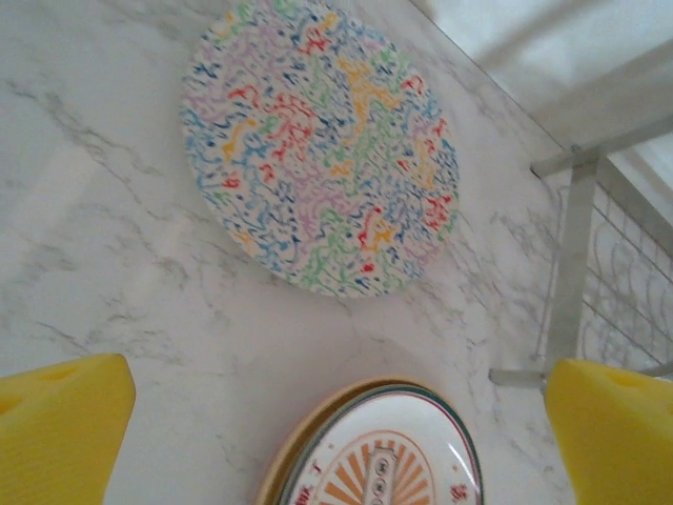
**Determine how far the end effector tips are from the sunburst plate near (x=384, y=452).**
24.3 centimetres

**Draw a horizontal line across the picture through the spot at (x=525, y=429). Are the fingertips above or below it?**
above

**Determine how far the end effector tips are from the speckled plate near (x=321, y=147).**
26.0 centimetres

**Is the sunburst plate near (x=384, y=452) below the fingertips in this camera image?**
yes

